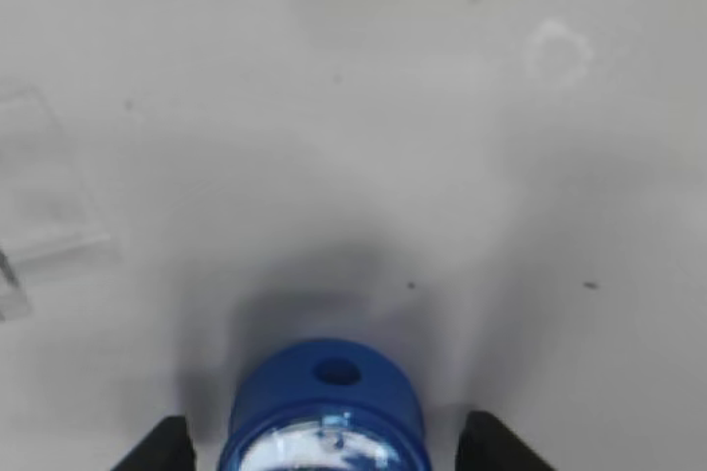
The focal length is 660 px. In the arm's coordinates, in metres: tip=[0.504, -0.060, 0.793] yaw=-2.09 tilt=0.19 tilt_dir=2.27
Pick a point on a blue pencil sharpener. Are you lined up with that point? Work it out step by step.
Blue pencil sharpener: pixel (325, 455)
Where the gripper would land: (321, 435)
Gap right in the picture ≈ 0.001 m
Gap up in the picture ≈ 0.009 m (measured in the arm's xy plane; from this camera angle, the point appears below the landing spot)
Picture right, in the arm's axes = (cos(yaw), sin(yaw)) = (cos(-2.09), sin(-2.09)) = (-0.496, -0.868)
Picture up, in the arm's axes = (-sin(yaw), cos(yaw)) = (0.868, -0.496)
Move = gap right × picture right + gap up × picture up = 0.001 × (-0.496, -0.868) + 0.009 × (0.868, -0.496) = (0.007, -0.005) m
Goal = tip + move = (0.504, -0.060) + (0.007, -0.005) = (0.511, -0.065) m
Distance to move = √(0.007² + (-0.005)²) = 0.009 m
Lined up (within 0.02 m)? 0.009 < 0.02, so yes
